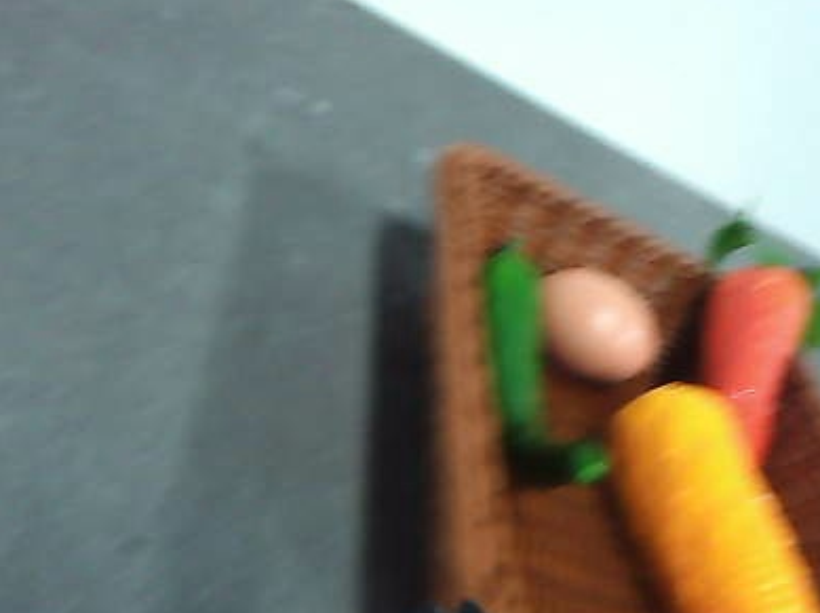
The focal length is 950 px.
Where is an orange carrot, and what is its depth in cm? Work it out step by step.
Position in the image: (755, 340)
Opposite edges: (703, 343), (790, 370)
Span in the image = sqrt((790 - 703)^2 + (370 - 343)^2) = 91 px
Real span ≈ 3.9 cm
Depth = focal length * real span / span in the image = 950 * 3.9 / 91 = 40.7 cm
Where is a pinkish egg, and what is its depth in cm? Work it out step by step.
Position in the image: (601, 325)
Opposite edges: (599, 273), (607, 382)
Span in the image = sqrt((607 - 599)^2 + (382 - 273)^2) = 109 px
Real span ≈ 4.8 cm
Depth = focal length * real span / span in the image = 950 * 4.8 / 109 = 41.8 cm
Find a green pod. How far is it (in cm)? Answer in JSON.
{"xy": [517, 340], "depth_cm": 36.8}
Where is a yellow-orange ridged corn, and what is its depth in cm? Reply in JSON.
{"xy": [730, 557], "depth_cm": 31.5}
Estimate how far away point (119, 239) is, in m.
0.35
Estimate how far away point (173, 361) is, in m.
0.32
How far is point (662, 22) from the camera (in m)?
0.70
